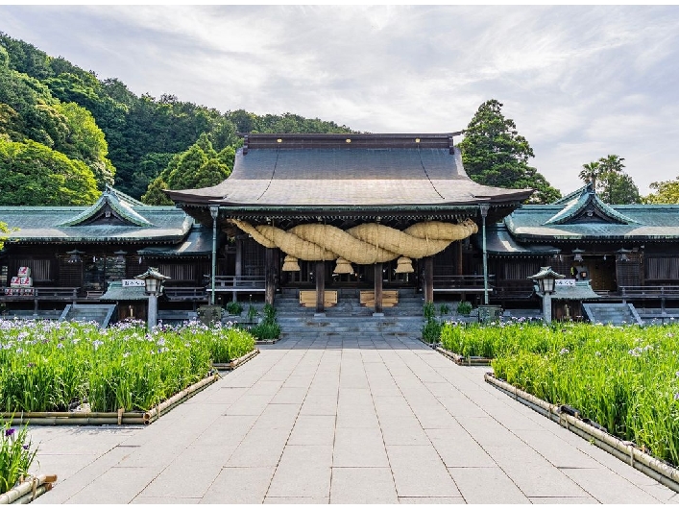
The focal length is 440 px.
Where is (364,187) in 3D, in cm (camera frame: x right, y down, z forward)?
(126, -335, 2211)

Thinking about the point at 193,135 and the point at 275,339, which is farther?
the point at 193,135

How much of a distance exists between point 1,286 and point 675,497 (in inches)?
1053

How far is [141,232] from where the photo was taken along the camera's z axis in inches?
881

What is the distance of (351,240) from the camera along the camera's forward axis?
19.1 metres

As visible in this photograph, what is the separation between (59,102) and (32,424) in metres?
55.1

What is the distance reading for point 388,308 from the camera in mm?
19767

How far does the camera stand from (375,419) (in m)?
5.90

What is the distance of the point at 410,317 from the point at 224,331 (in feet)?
30.5

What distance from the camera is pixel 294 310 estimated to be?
19.8m

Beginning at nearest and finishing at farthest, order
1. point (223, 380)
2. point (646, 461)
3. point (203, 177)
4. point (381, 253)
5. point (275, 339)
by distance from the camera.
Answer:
point (646, 461) → point (223, 380) → point (275, 339) → point (381, 253) → point (203, 177)

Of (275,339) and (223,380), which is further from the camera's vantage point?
(275,339)

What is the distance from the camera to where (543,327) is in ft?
40.6

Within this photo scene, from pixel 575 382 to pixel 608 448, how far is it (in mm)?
1086

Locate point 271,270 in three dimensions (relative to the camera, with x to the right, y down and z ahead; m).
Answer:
(-3.03, 0.70, 19.64)

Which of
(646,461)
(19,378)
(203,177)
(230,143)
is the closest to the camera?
(646,461)

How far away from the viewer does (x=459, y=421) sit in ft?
19.2

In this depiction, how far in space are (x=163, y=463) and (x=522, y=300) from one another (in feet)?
64.0

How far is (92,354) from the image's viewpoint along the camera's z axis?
272 inches

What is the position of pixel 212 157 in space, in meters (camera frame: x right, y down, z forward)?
(-12.62, -9.62, 44.09)

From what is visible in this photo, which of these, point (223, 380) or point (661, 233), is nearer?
point (223, 380)

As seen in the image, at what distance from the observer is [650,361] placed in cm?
655

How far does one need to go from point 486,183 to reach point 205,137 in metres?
29.7
